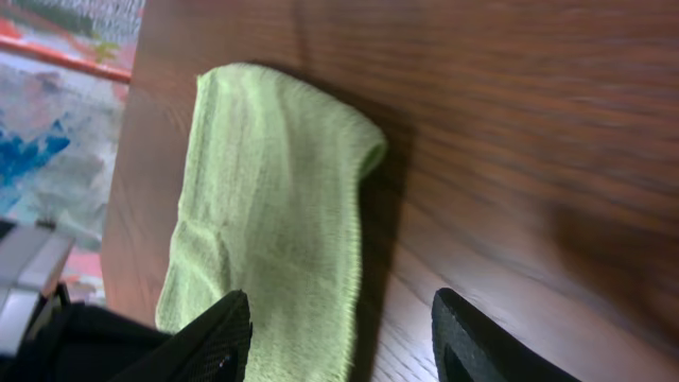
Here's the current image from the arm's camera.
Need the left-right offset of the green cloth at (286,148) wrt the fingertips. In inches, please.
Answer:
Left 1.3 in
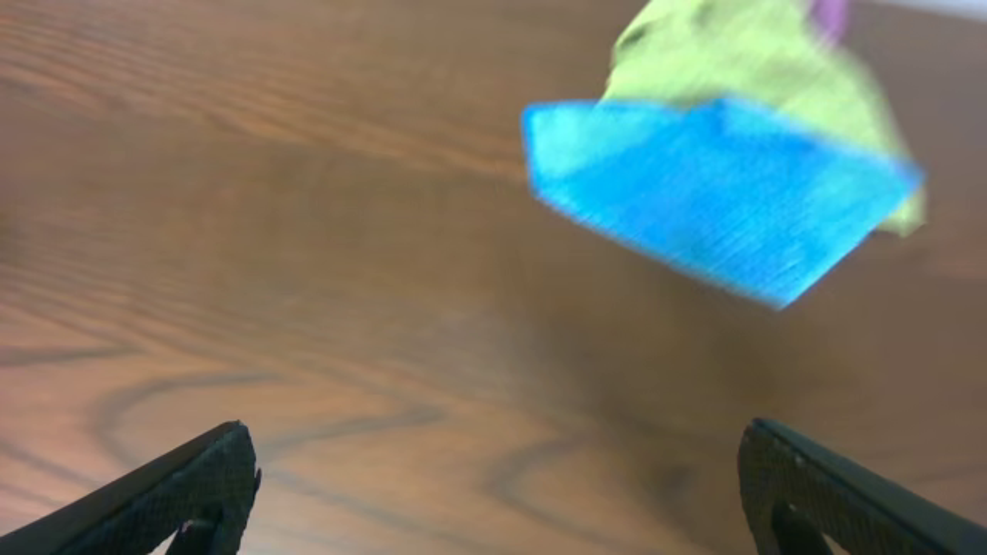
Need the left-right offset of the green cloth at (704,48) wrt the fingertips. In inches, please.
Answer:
Right 6.4 in
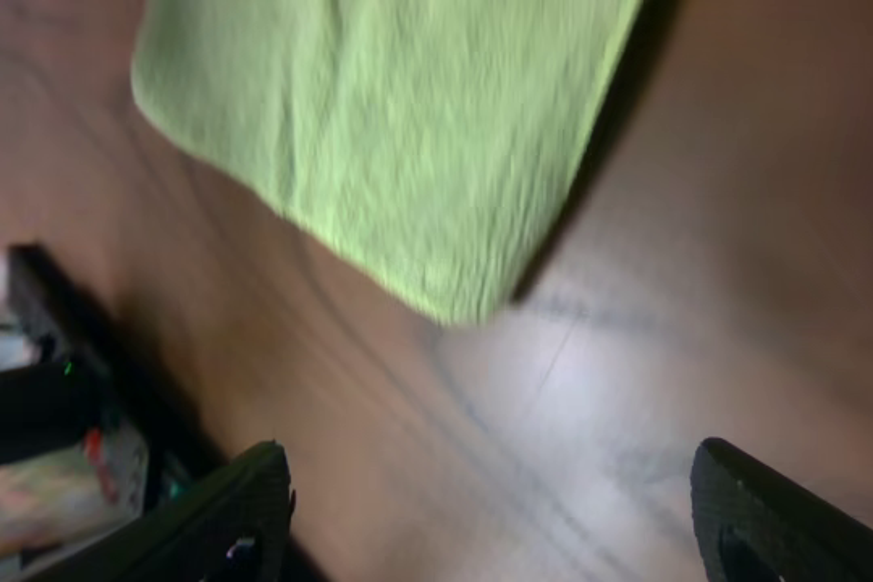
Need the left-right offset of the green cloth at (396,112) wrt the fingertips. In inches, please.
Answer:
Left 1.4 in
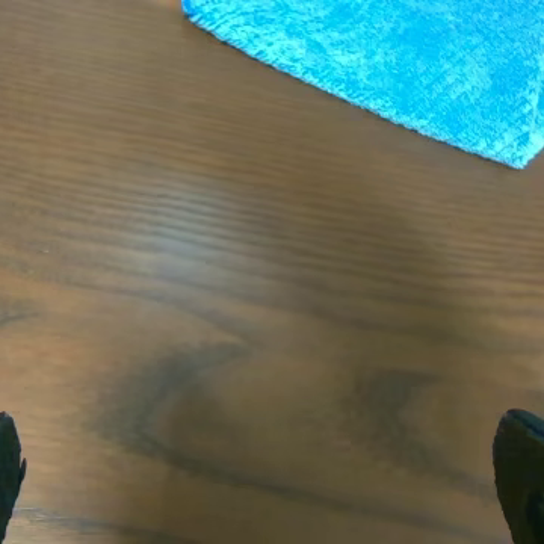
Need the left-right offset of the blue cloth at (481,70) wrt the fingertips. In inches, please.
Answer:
Right 4.8 in
